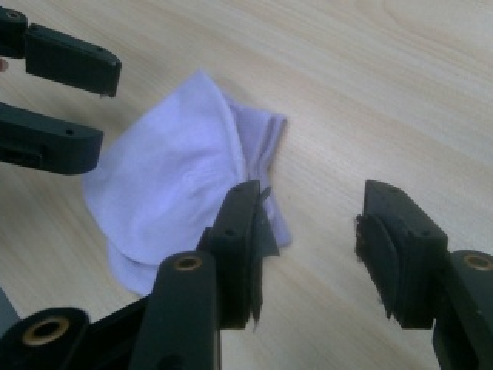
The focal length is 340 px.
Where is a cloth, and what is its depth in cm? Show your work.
Position in the image: (179, 185)
Edges: (107, 238), (252, 108)
Span in the image = sqrt((252 - 107)^2 + (238 - 108)^2) = 195 px
Actual span ≈ 9.7 cm
Distance = focal length * actual span / span in the image = 340 * 9.7 / 195 = 16.9 cm
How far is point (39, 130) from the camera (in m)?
0.123
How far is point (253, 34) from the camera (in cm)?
19.8
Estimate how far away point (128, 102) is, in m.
0.205
